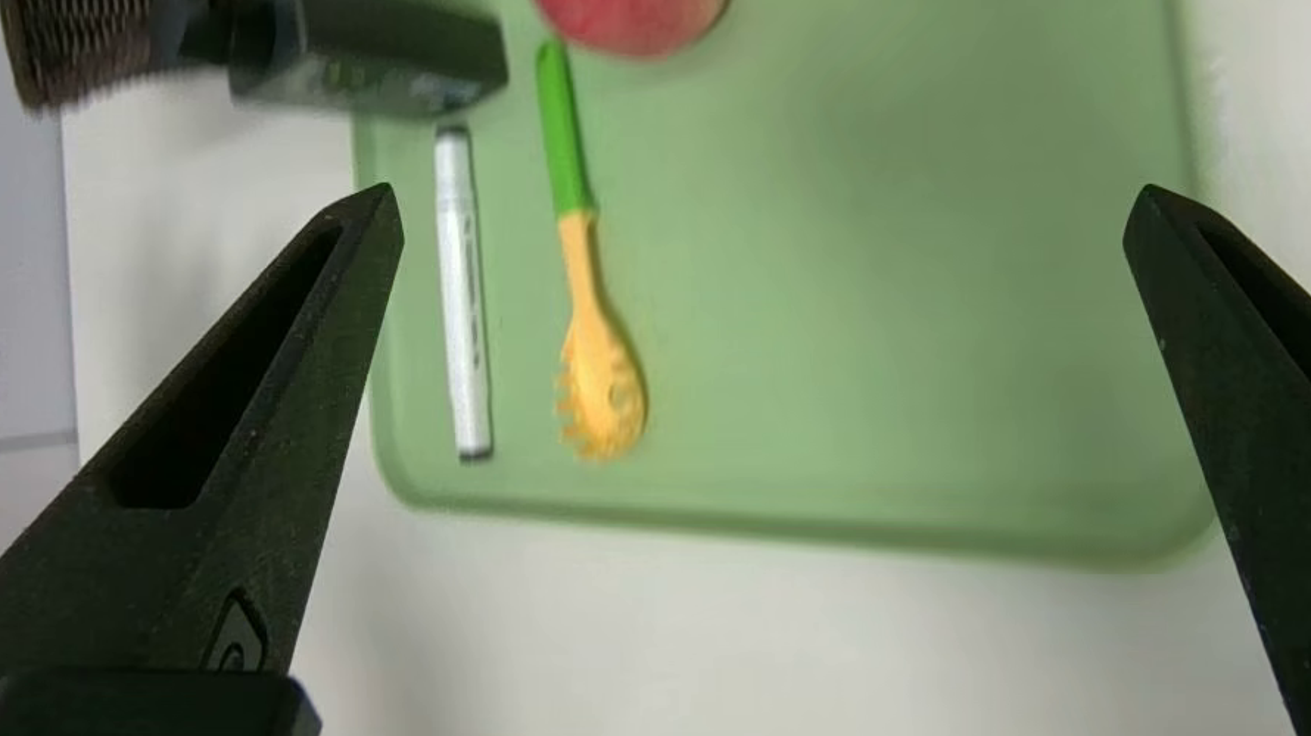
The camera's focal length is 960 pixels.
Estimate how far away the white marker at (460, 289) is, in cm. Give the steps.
True size: about 15.0 cm
Endpoints: (449, 128), (473, 459)
Size in the image = sqrt((473 - 449)^2 + (459 - 128)^2) = 332 px
Distance from the camera = focal length * true size / size in the image = 960 * 15.0 / 332 = 43.4 cm
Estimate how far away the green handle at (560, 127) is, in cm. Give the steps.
True size: about 7.3 cm
Endpoints: (546, 42), (574, 211)
Size in the image = sqrt((574 - 546)^2 + (211 - 42)^2) = 171 px
Distance from the camera = focal length * true size / size in the image = 960 * 7.3 / 171 = 41.0 cm
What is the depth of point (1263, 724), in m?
0.250
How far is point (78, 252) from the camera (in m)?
0.745
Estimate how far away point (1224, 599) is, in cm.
25.6
